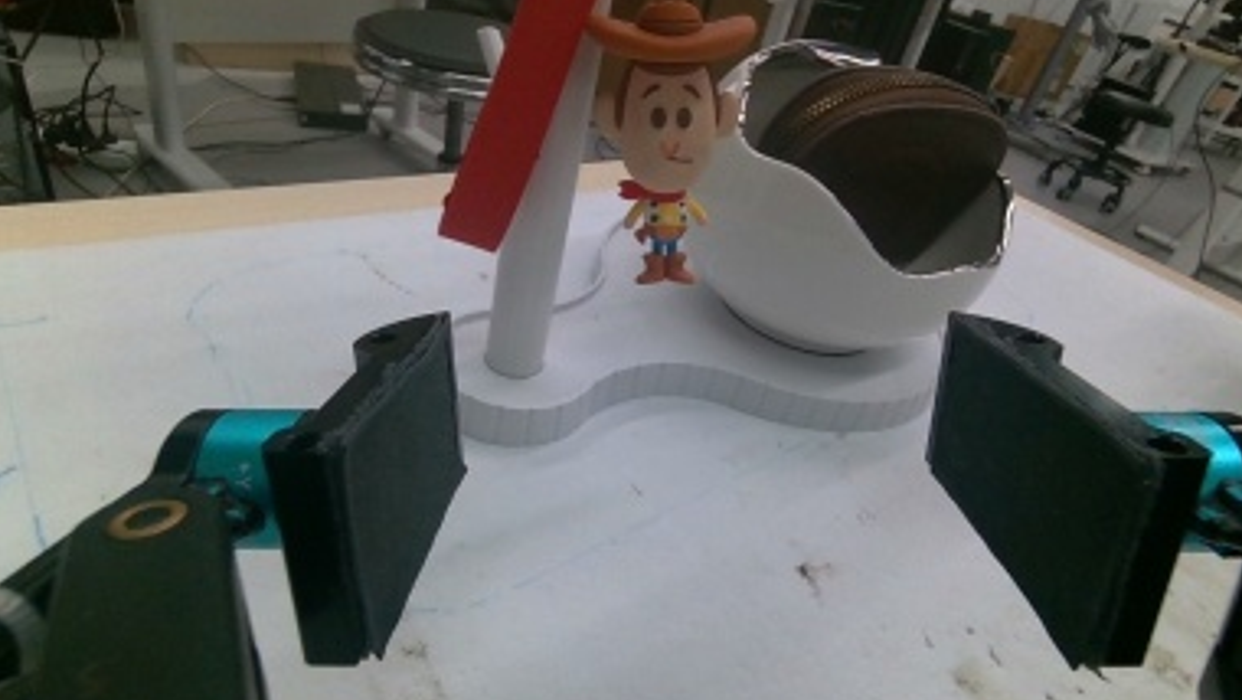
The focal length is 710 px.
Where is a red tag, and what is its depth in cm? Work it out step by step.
Location: (553, 8)
Edges: (492, 85), (553, 108)
Size in the image = sqrt((553 - 492)**2 + (108 - 85)**2) = 65 px
Real size ~ 1.6 cm
Depth = focal length * real size / size in the image = 710 * 1.6 / 65 = 17.5 cm
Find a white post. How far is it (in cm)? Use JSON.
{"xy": [534, 240], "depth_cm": 21.6}
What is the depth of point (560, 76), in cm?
17.0
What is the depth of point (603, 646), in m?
0.183
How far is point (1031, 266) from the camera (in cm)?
51.0
